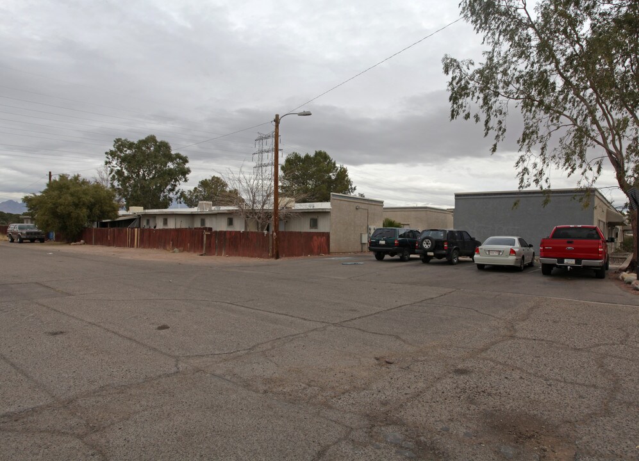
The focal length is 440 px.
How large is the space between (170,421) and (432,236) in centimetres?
1849

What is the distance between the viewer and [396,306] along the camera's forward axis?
9711 mm

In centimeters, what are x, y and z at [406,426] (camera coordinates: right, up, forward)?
(75, -171, 384)

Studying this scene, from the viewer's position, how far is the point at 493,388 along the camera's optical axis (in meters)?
4.73

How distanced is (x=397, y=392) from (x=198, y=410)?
201 cm

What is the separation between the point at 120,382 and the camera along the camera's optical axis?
4809 millimetres

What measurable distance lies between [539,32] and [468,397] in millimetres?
18737

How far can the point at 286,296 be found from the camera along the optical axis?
11.0 meters

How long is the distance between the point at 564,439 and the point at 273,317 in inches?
214

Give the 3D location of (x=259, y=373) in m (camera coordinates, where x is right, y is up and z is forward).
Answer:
(-0.70, -1.67, 5.16)

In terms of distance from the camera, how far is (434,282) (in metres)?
14.2

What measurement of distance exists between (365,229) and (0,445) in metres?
31.7

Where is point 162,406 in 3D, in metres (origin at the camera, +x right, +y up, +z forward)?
(-1.49, -1.67, 4.20)

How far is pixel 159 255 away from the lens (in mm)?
26484

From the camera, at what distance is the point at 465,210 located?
1180 inches

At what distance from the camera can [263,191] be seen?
35.6m

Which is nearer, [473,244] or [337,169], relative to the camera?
[473,244]

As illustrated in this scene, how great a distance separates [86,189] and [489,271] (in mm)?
38034

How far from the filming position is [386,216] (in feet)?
153

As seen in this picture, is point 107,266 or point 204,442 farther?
point 107,266

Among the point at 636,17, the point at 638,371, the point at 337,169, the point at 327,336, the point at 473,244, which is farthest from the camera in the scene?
the point at 337,169

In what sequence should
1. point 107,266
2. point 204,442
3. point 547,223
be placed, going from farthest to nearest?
point 547,223 → point 107,266 → point 204,442

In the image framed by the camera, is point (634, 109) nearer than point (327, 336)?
No
